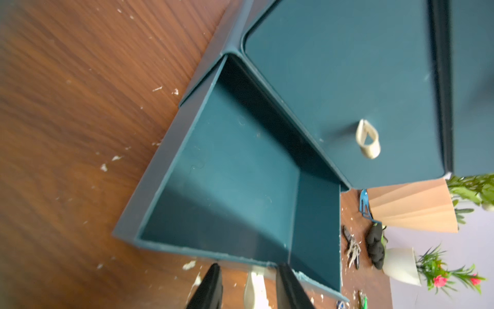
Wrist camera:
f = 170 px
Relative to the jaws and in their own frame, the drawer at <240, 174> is 7 mm left, 3 mm up and 91 mm forward.
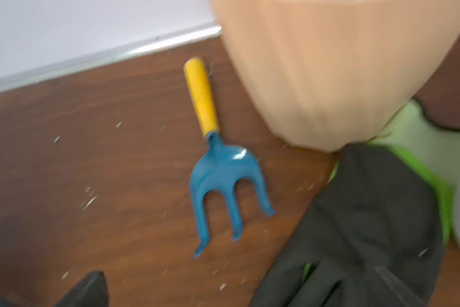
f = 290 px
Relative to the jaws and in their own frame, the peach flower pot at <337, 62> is 66 mm right, 41 mm up and 100 mm forward.
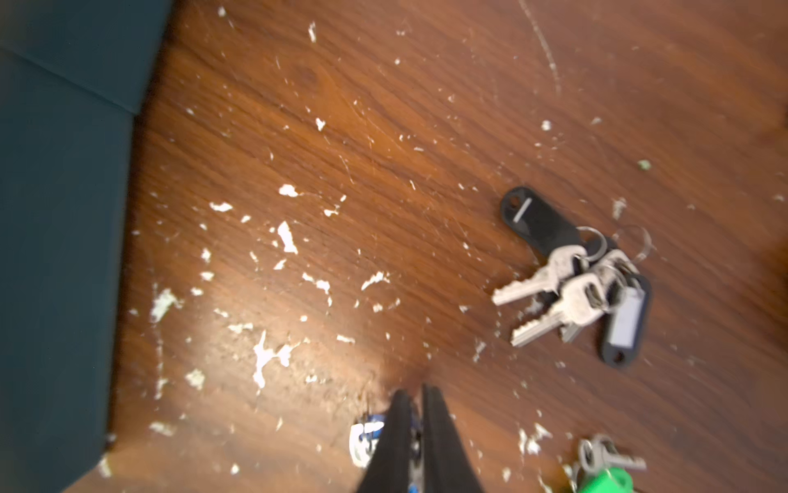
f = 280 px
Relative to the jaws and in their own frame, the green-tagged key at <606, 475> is 111 mm right, 80 mm down and 19 mm forward.
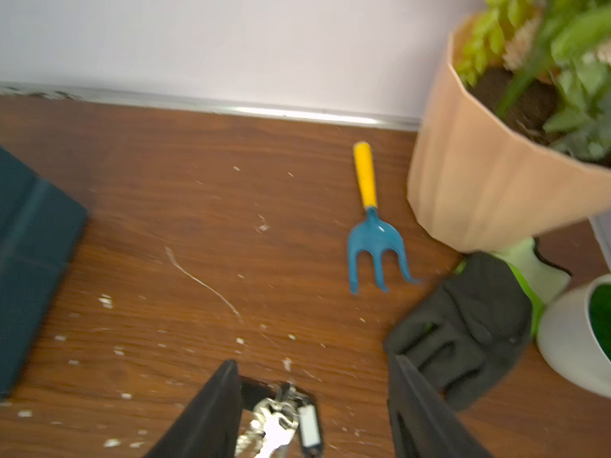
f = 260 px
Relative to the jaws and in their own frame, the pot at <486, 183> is 167 mm right, 12 mm up and 164 mm forward.
